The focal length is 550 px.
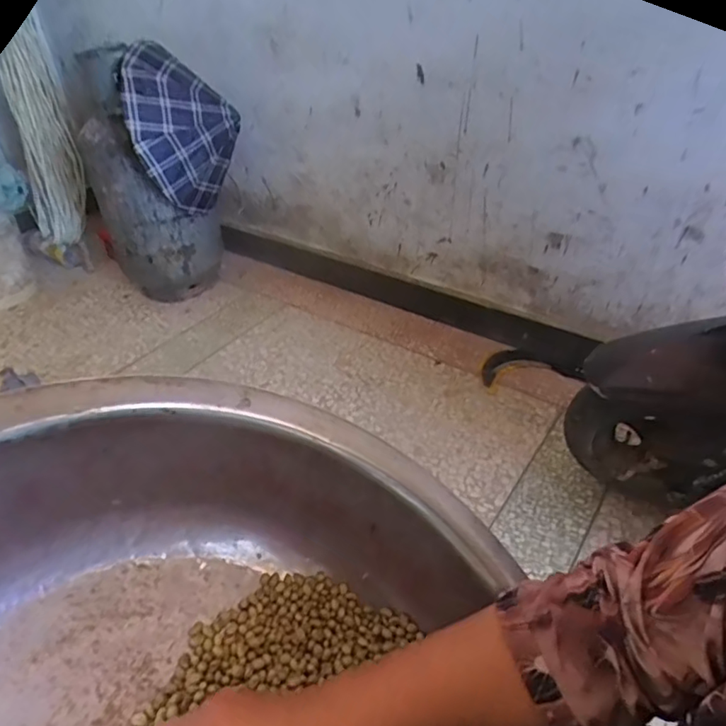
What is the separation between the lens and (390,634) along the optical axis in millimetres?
487

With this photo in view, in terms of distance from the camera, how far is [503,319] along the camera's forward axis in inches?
54.46

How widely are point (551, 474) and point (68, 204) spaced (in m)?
1.568

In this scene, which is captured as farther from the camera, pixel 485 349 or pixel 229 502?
pixel 485 349

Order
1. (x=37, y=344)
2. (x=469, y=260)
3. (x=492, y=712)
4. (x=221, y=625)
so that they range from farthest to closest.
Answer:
(x=37, y=344) → (x=469, y=260) → (x=221, y=625) → (x=492, y=712)

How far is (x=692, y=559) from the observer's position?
30.7 centimetres

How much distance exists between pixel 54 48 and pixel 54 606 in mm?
1939

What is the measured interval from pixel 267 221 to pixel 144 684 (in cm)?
142.1

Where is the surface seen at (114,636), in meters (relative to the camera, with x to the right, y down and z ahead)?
(-0.191, 0.210, 0.425)

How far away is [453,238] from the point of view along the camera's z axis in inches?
52.07

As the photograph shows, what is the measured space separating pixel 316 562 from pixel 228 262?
1400mm

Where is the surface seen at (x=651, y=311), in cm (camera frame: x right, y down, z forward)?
(62.1, -11.0, 118.8)

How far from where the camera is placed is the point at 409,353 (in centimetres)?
139.9

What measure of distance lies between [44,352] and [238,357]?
0.530 meters

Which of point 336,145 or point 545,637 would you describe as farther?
point 336,145

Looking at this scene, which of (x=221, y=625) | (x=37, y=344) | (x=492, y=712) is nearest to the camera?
(x=492, y=712)

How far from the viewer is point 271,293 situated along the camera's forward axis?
1631 mm

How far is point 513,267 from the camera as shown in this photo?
1.303 meters

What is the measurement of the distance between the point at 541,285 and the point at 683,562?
1.035 metres

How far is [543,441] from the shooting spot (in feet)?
3.849

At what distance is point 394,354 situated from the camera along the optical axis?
1381 millimetres

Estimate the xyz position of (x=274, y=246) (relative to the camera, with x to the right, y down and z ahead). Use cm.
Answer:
(-27.2, -35.9, 170.2)

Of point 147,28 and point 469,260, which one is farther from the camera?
point 147,28
